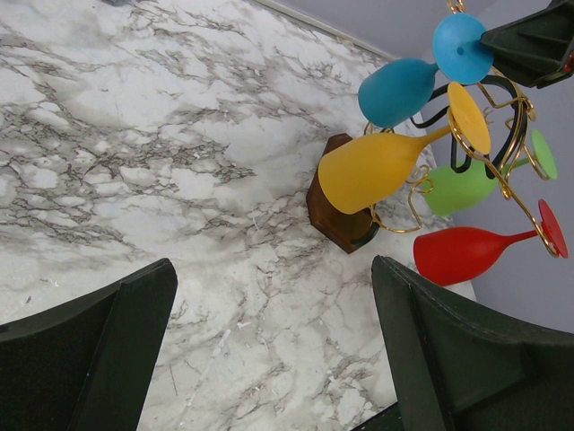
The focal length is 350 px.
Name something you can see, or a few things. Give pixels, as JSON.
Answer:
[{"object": "blue glass", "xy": [397, 90]}, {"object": "yellow glass", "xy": [372, 171]}]

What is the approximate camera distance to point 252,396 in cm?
41.4

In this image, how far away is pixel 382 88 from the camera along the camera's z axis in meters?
0.430

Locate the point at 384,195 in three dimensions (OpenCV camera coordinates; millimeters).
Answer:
(106, -28, 398)

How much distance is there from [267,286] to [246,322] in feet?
0.187

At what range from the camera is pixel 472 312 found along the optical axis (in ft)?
0.282

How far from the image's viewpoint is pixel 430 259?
1.625ft

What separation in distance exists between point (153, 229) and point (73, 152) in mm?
114

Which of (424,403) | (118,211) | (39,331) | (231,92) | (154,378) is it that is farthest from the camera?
(231,92)

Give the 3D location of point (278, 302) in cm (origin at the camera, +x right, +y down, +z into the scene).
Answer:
(-1.6, 11.0, 47.3)

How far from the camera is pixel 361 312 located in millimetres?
566

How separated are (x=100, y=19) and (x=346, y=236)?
0.448 meters

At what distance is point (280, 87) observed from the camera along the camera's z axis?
0.598 metres

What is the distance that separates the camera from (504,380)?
0.198 feet

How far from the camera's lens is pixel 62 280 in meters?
0.330

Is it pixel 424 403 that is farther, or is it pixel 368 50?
pixel 368 50

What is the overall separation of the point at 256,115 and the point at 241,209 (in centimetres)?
16.2

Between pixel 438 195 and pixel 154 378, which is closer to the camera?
pixel 154 378
